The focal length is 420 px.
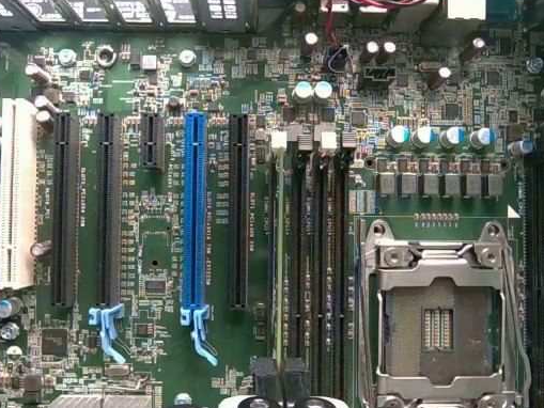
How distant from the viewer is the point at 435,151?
0.680ft

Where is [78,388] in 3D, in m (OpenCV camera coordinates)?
(-0.092, 0.087, 0.193)

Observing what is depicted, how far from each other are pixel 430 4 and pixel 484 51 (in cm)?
4.8

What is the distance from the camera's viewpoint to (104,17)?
191 mm

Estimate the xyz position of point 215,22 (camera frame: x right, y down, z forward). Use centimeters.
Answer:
(-2.7, -8.5, 19.7)

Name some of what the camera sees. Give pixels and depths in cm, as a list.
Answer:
- bare processor socket [438,322]: 20.0 cm
- ram [280,264]: 19.6 cm

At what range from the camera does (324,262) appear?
0.655ft

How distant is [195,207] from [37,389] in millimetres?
114

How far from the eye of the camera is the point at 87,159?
0.199 meters

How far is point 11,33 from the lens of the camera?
0.201 m

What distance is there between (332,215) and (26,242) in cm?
14.3

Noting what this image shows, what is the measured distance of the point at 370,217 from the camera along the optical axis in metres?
0.204

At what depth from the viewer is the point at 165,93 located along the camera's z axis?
0.666 feet

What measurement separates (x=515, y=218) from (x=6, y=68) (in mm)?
258

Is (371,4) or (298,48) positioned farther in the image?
(298,48)

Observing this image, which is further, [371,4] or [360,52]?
[360,52]

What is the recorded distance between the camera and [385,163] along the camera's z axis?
206mm
